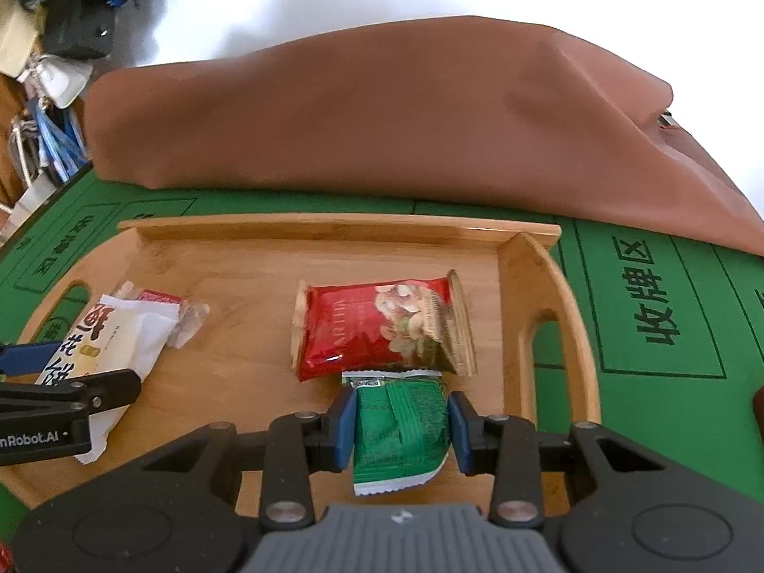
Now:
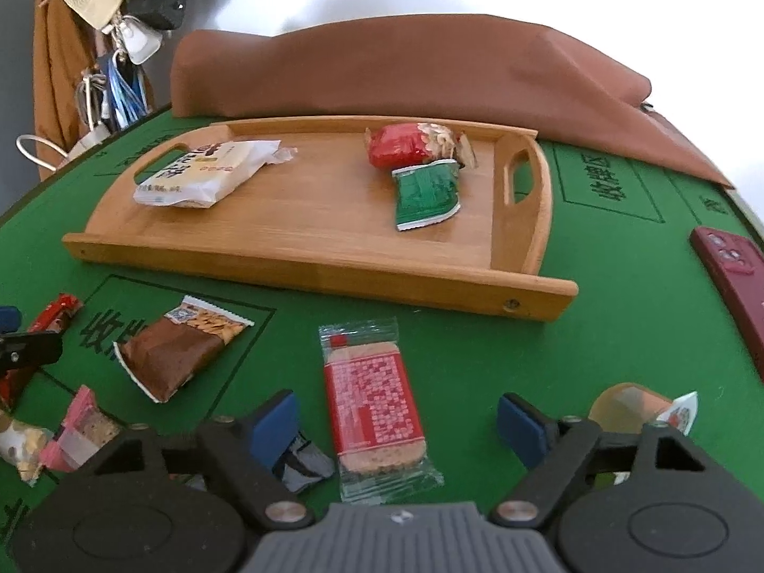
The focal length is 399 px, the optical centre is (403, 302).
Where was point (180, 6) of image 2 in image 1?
[104, 32]
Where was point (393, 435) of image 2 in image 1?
out of view
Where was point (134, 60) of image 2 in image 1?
[59, 105]
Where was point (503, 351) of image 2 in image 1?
out of view
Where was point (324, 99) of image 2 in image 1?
[259, 165]
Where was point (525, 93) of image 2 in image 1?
[534, 141]
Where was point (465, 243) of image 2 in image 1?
hidden
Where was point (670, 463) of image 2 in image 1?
on the gripper
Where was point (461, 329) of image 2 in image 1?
out of view
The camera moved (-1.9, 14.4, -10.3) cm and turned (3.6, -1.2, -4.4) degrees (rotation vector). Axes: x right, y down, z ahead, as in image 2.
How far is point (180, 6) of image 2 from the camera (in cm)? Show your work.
Match in image 1: (104, 32)
Lens distortion: too large to triangulate
Estimated depth ≈ 63.7 cm
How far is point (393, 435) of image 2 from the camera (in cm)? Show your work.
Match in image 1: out of view, so can't triangulate
Estimated depth ≈ 15.0 cm
